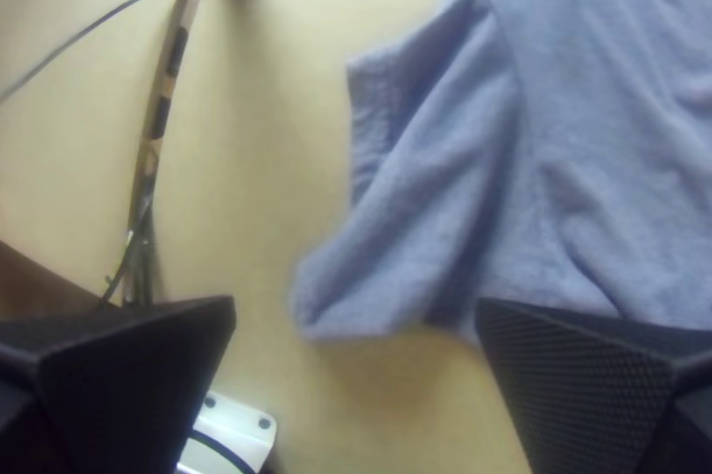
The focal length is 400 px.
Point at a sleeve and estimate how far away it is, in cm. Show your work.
Position in the image: (390, 275)
Edge pixels: (352, 150), (505, 190)
Span in pixels = √((505 - 352)² + (190 - 150)²) = 158 px
Actual span ≈ 8.4 cm
Distance from the camera = focal length · actual span / span in pixels = 400 · 8.4 / 158 = 21.3 cm
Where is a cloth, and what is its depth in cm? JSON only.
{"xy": [612, 157], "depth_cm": 19.6}
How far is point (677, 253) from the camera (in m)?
0.187
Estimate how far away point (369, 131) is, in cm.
20.8
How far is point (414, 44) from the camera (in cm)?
19.1
